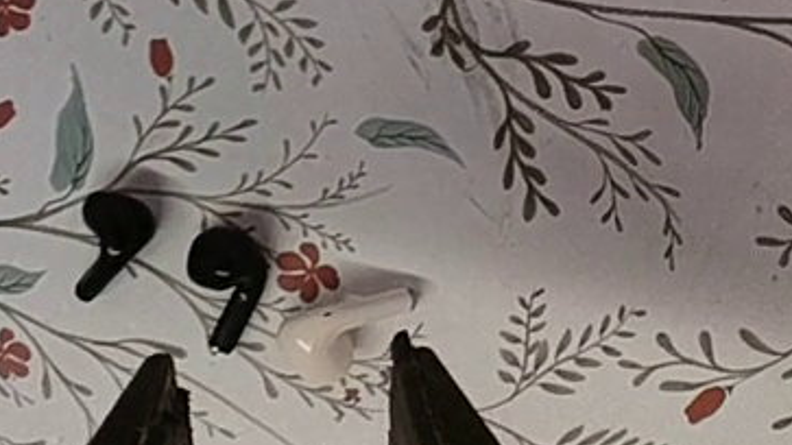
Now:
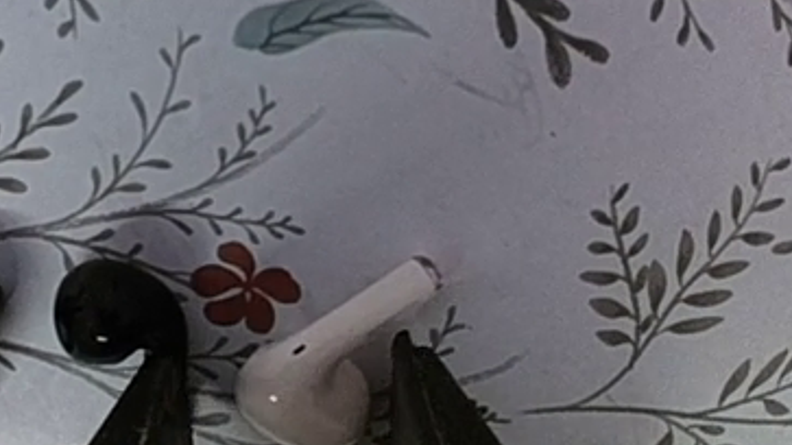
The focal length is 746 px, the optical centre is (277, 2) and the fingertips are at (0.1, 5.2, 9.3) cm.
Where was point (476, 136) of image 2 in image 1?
[469, 231]
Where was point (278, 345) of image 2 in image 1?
[313, 312]
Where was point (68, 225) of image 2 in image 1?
[214, 201]
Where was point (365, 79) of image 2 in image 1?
[420, 178]
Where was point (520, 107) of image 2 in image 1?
[499, 224]
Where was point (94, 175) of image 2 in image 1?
[243, 177]
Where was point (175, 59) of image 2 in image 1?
[318, 129]
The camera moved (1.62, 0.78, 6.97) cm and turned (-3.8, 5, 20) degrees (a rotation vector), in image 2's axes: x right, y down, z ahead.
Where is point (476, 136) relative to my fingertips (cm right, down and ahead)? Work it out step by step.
In image 1: (469, 231)
Lens distortion: too large to triangulate
Estimated depth ≈ 9.4 cm
Right of the camera = (x − centre x) × depth / focal length = (476 − 277) × 9.4 / 746 = 2.5 cm
Down from the camera = (y − centre y) × depth / focal length = (136 − 2) × 9.4 / 746 = 1.7 cm
From the fingertips = (right, down, depth) − fingertips = (2.5, 1.7, 9.4) − (0.1, 5.2, 9.3) = (2.4, -3.5, 0.1) cm
Between the fingers? no
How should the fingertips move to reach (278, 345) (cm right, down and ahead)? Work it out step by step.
In image 1: (313, 312)
Lens distortion: large, but it mostly cancels out here
Corrected for the turn = (313, 312) rotated by (3.8, -5, -20) degrees = (341, 236)
Disparity in y = 236 − 345 = -109 px
Pixels from centre = 236 − 2 = 234 px
Depth = (focal length × move down − pixels from centre × move ahead) / disparity = (746 × 0.78 − 234 × 6.97) / (-109) = (581.88 − 1630.98) / (-109) = -1049.1 / (-109) = 9.6 cm
Right of the camera ≈ 0.0 cm
Down from the camera ≈ 4.8 cm
From the fingertips = (right, down, depth) − fingertips = (0.0, 4.8, 9.6) − (0.1, 5.2, 9.3) = (-0.1, -0.4, 0.3) cm
Between the fingers? yes
